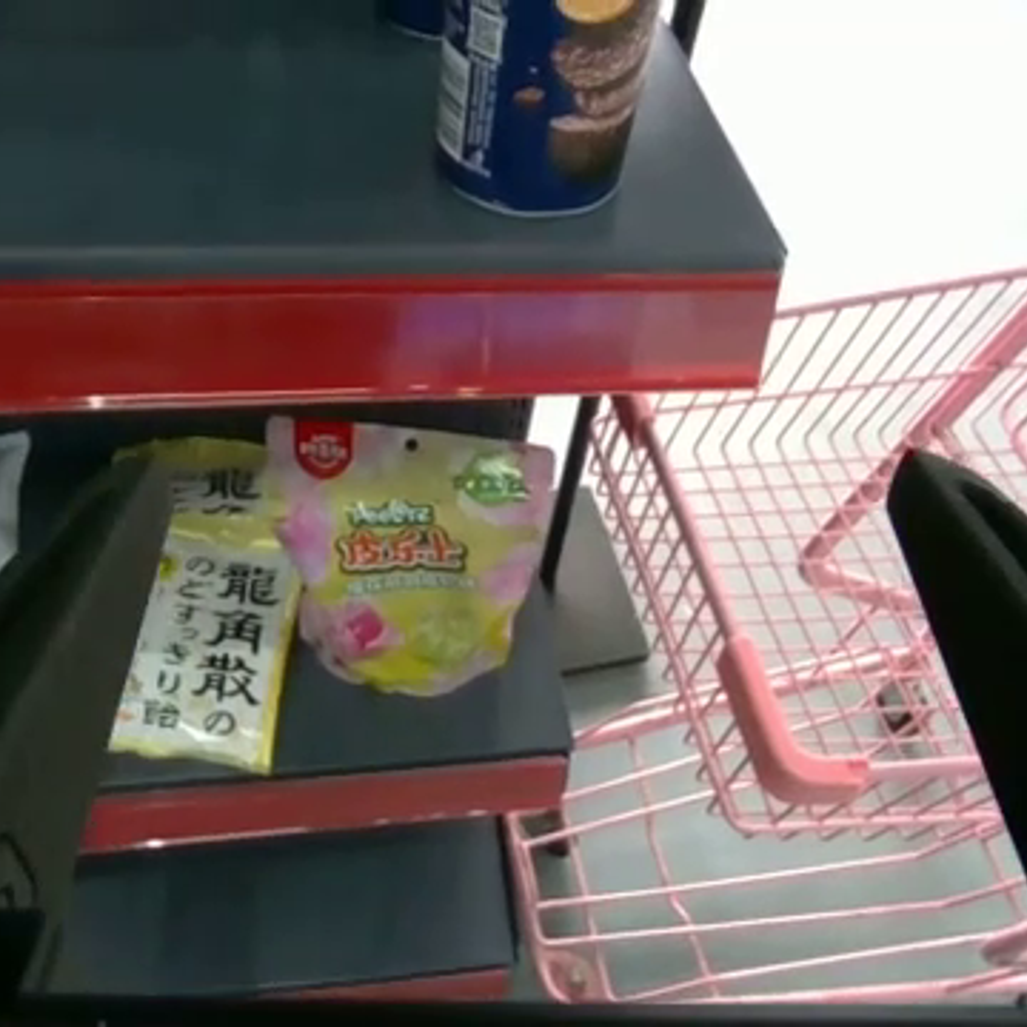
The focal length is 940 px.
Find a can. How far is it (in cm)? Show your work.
Position in the image: (543, 81)
Endpoints: (440, 108), (634, 108)
Apparent size = 634 − 440 = 194 px
Actual size ≈ 5.9 cm
Distance = focal length × actual size / apparent size = 940 × 5.9 / 194 = 28.6 cm
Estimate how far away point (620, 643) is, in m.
1.288
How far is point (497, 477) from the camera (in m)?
0.542
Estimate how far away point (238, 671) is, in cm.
63.2
